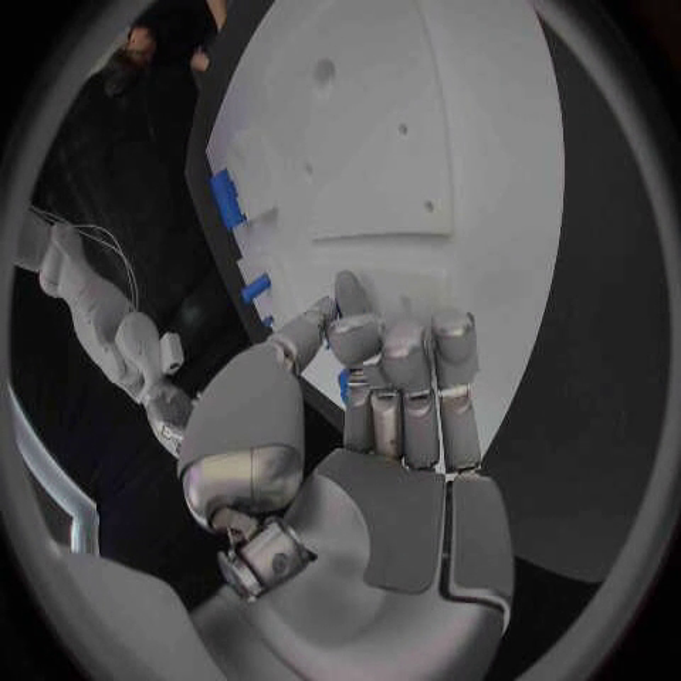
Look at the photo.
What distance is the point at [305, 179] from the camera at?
11.6 cm

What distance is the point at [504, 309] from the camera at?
7.7 cm

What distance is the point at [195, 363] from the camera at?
118.2 cm

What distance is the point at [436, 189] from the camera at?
6.8 cm

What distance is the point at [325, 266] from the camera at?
15.8 cm

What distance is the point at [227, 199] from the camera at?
18.1 cm

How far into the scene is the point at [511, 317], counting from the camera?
7.6 cm

